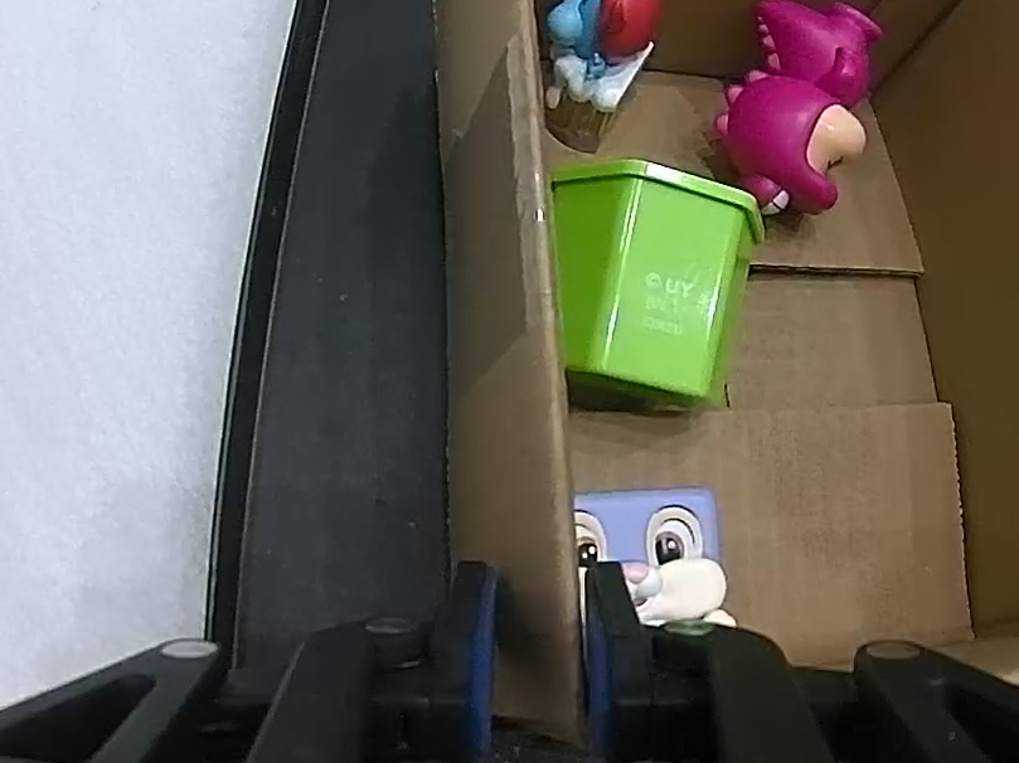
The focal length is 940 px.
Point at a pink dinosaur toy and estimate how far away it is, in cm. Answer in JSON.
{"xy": [786, 132], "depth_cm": 24.9}
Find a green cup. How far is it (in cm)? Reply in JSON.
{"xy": [653, 246], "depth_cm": 21.1}
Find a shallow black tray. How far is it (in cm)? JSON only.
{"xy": [331, 479], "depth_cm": 23.4}
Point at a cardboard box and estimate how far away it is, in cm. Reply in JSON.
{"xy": [946, 445], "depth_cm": 26.3}
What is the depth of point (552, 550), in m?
0.140
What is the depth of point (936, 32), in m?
0.267
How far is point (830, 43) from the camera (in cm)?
24.9
